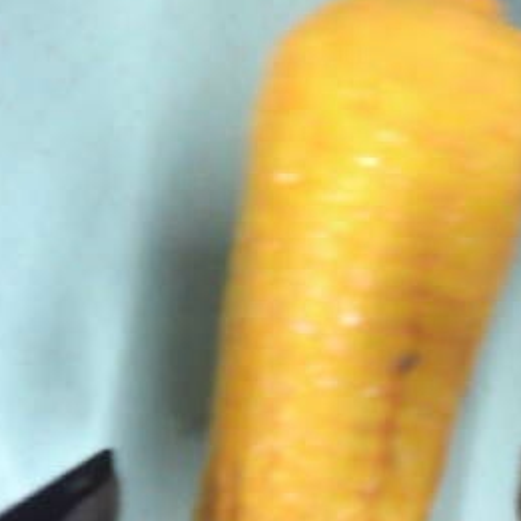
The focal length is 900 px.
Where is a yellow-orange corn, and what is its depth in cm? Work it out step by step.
Pixel: (400, 130)
Endpoints: (221, 355), (452, 418)
Size in the image = sqrt((452 - 221)^2 + (418 - 355)^2) = 239 px
Actual size ≈ 3.2 cm
Depth = focal length * actual size / size in the image = 900 * 3.2 / 239 = 12.1 cm
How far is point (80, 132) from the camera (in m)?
0.146
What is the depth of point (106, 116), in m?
0.146
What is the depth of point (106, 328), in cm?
15.0
